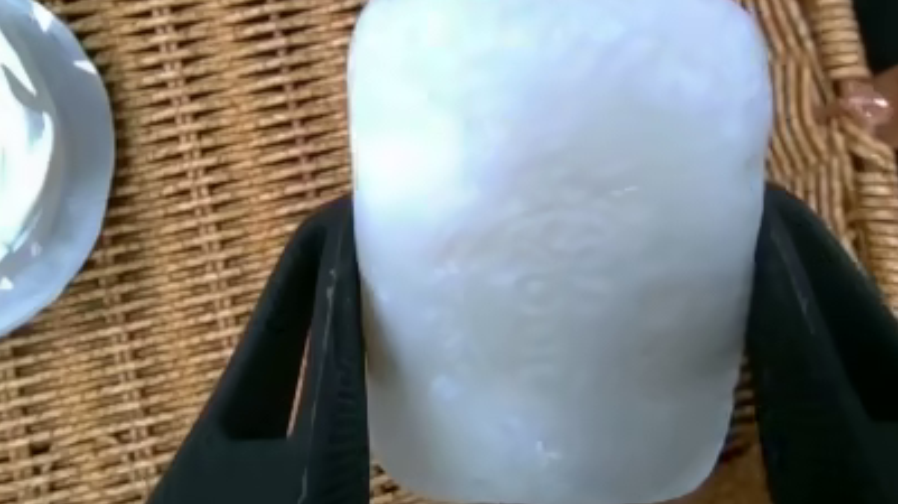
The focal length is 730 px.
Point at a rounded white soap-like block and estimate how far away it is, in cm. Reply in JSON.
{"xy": [560, 99], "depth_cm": 10.1}
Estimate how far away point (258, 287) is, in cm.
20.2
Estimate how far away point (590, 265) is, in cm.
10.8
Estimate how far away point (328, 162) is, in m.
0.206
